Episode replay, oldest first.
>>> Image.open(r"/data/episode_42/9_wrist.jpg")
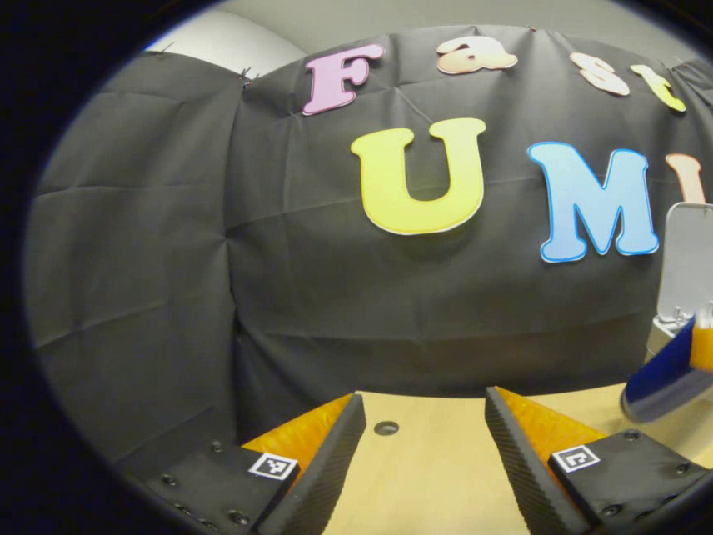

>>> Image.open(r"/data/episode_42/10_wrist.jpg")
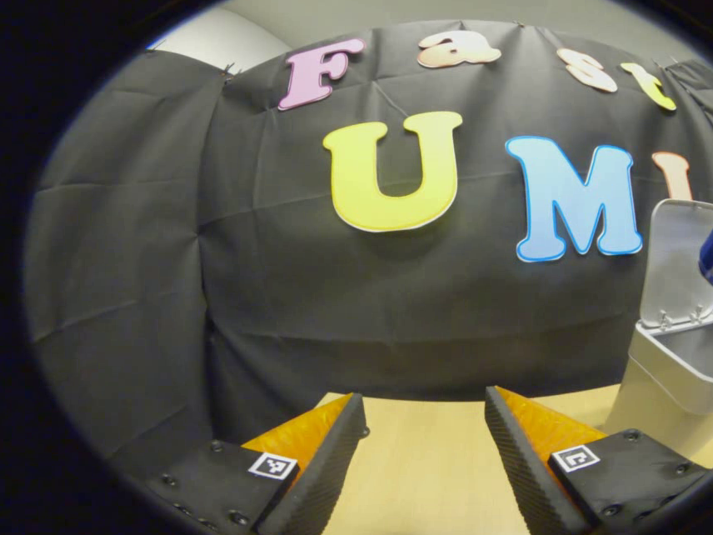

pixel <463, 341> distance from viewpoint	576 mm
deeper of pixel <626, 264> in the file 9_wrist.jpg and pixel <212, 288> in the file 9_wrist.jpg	pixel <212, 288> in the file 9_wrist.jpg
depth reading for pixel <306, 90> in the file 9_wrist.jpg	748 mm
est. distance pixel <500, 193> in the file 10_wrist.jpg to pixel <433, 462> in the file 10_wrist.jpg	692 mm
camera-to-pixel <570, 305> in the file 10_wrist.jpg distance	489 mm
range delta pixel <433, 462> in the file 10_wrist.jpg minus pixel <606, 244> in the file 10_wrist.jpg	-64 mm
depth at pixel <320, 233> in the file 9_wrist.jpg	724 mm
